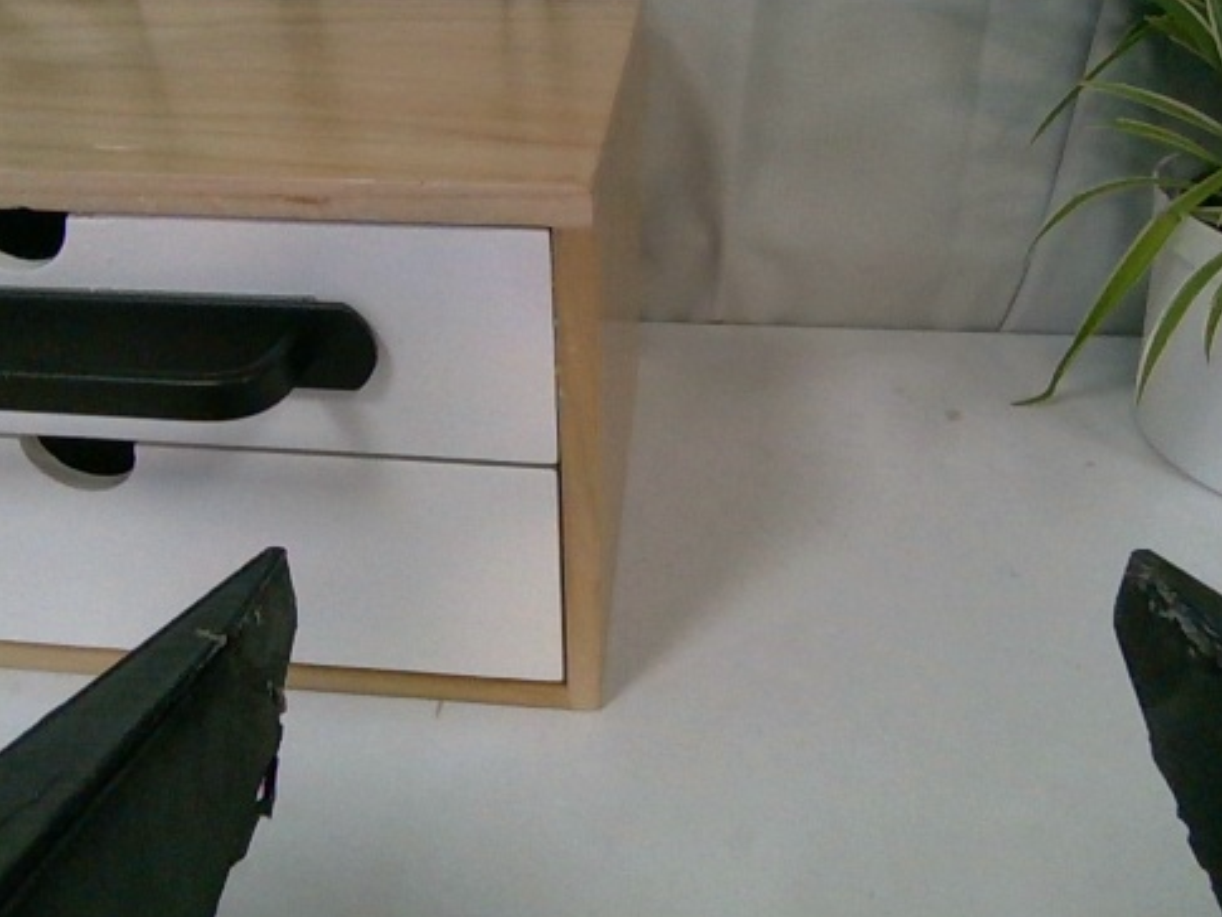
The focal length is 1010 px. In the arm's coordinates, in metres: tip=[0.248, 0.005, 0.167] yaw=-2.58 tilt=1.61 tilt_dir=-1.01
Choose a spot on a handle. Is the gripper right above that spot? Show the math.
Handle: pixel (74, 353)
Spot straight below the gripper: below the picture
Offset right in the picture ≈ -0.155 m
Offset up in the picture ≈ 0.163 m
Picture right, in the arm's axes = (cos(yaw), sin(yaw)) = (cos(-2.58), sin(-2.58)) = (-0.846, -0.533)
Picture up, in the arm's axes = (-sin(yaw), cos(yaw)) = (0.533, -0.846)
Move = offset right · picture right + offset up · picture up = -0.155 · (-0.846, -0.533) + 0.163 · (0.533, -0.846) = (0.218, -0.055) m
Target = tip + move = (0.248, 0.005) + (0.218, -0.055) = (0.466, -0.050) m
Length of the move = √(0.218² + (-0.055)²) = 0.225 m
Lined up (within 0.02 m)? 0.225 ≥ 0.02, so no
